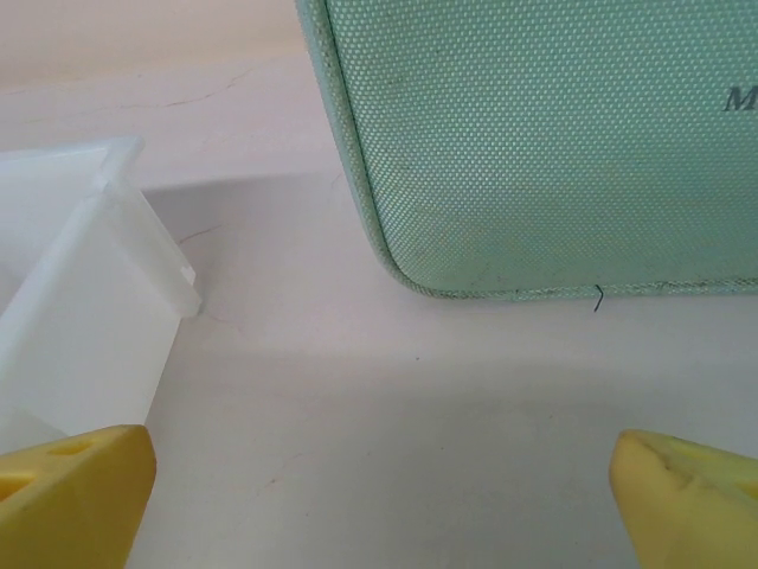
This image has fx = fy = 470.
The forward offset of the mint-green case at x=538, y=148 from the gripper's fingertips along the approach axis is 7 cm.
Seen from the wrist camera, the mint-green case is offset from the fingertips by 4 cm right.
From the hand camera's perspective, the mint-green case is offset from the gripper centerline by 5 cm up.
